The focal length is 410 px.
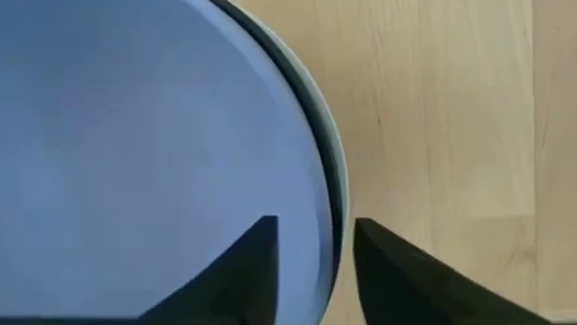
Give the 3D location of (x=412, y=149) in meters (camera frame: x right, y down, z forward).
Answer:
(0.060, -0.006, 0.200)

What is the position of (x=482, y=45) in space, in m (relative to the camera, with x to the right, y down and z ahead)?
(0.088, -0.053, 0.186)

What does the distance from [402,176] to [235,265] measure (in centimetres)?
14.5

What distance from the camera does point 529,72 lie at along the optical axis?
0.18m

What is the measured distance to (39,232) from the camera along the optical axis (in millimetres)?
157

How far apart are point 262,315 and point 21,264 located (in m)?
0.13

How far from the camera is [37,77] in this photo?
143 millimetres

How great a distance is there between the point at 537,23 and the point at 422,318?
0.17 meters

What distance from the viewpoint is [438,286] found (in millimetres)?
68

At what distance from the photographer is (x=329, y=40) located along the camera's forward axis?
19.9 cm

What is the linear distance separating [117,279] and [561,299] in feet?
0.68

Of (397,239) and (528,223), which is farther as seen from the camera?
(528,223)

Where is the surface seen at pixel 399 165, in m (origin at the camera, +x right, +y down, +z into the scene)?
(0.055, 0.001, 0.202)

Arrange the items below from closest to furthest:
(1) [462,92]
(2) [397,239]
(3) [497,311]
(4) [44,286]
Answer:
(3) [497,311]
(2) [397,239]
(4) [44,286]
(1) [462,92]

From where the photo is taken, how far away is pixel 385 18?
19.3 centimetres

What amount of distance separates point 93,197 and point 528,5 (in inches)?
7.99

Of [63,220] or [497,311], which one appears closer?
[497,311]

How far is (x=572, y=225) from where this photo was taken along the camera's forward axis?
0.625ft

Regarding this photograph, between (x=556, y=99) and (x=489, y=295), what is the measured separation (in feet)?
0.51

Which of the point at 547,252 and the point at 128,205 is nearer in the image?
the point at 128,205

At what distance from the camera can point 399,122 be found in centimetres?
19.9

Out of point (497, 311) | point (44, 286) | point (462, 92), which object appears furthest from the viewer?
point (462, 92)

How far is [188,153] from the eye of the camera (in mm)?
162
